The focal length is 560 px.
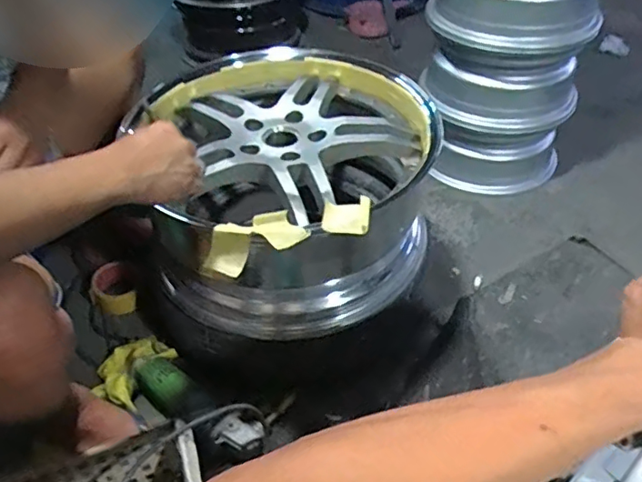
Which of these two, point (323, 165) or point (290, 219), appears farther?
point (323, 165)

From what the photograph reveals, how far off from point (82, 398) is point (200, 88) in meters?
0.560

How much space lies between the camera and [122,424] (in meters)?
0.848

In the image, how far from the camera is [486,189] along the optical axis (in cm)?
130.9

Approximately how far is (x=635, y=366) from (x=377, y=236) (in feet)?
1.806

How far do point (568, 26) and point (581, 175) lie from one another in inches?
14.82

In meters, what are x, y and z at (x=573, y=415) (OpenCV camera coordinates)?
(0.118, 0.082, 0.264)

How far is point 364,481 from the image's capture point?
0.799ft

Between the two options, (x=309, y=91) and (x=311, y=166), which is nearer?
(x=311, y=166)

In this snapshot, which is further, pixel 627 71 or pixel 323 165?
pixel 627 71

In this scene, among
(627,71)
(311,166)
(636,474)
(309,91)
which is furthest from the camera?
(627,71)

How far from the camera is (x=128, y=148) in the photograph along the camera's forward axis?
560 millimetres

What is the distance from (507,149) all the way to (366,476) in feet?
3.807

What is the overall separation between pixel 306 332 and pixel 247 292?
0.363ft

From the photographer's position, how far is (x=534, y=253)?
116.1 cm

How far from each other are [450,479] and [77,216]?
39.2 centimetres

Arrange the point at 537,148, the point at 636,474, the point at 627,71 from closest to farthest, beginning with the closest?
the point at 636,474, the point at 537,148, the point at 627,71

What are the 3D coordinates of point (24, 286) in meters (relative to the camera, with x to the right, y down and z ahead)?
(-0.273, 0.041, 0.517)

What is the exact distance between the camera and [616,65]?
1.876m

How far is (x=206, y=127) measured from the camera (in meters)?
0.904

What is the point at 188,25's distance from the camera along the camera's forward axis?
1746mm

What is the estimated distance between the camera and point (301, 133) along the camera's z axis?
0.885 meters

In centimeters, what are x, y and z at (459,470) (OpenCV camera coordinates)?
(6.2, 10.3, 25.2)
